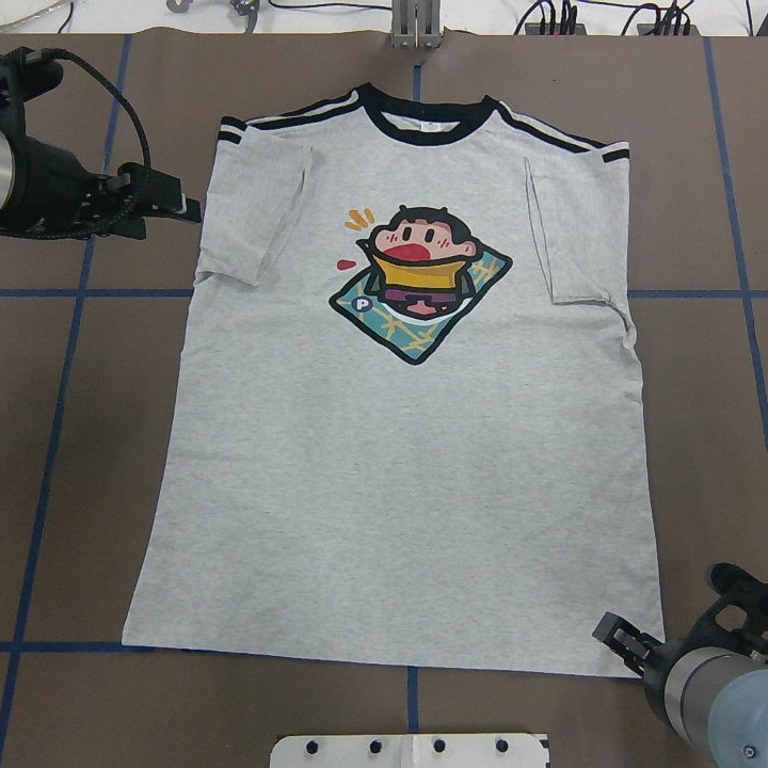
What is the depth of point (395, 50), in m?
1.026
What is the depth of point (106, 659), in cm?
74.6
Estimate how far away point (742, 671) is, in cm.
46.8
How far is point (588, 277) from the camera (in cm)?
89.5
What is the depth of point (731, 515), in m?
0.811
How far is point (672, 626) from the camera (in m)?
0.767
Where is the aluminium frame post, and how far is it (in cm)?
(416, 24), 99.2 cm
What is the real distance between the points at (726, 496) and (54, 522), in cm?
72.7
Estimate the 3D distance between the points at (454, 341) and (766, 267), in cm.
40.1
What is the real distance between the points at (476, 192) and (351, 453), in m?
0.373
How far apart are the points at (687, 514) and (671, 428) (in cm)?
9.8
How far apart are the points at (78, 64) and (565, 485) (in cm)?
86.1
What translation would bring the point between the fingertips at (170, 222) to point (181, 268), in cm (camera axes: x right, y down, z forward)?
-5.0, 1.7, 18.0
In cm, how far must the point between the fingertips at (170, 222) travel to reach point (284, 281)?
19.4
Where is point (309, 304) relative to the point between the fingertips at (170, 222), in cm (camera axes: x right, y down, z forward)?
10.9, 6.3, 16.3
